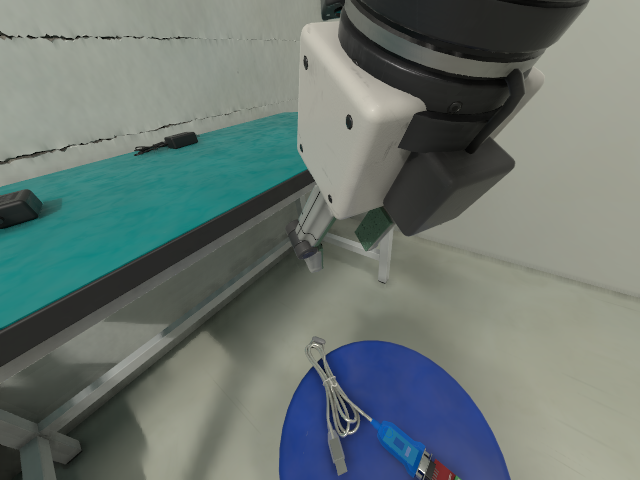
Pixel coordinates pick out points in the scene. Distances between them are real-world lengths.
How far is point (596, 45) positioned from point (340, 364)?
3.761ft

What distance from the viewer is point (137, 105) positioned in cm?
65.1

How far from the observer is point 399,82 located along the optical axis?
0.210ft

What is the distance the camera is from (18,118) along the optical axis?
503mm

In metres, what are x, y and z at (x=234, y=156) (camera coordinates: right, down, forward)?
(-0.178, -0.174, 0.478)

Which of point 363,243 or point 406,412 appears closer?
point 363,243

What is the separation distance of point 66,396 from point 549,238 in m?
1.870

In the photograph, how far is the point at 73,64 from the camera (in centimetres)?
54.1

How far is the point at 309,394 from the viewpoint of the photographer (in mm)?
365

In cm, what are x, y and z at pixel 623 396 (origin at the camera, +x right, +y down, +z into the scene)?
(88.9, 45.8, 67.3)

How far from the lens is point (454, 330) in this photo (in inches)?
34.97

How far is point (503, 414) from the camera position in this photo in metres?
0.669

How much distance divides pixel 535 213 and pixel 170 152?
1356 millimetres

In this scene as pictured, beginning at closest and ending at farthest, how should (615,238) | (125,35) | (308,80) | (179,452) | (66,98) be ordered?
(308,80)
(66,98)
(125,35)
(179,452)
(615,238)

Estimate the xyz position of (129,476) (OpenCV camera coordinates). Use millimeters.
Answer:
(-536, 665, 646)

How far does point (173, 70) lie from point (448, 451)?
106.7cm

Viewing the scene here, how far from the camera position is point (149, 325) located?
2.802 ft

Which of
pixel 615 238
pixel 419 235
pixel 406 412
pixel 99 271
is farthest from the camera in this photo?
pixel 419 235

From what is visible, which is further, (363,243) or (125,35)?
(125,35)

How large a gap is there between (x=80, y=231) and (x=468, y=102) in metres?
0.387

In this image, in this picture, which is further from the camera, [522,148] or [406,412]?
[522,148]

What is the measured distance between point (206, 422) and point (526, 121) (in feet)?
4.993

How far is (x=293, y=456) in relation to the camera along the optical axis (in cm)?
30.8
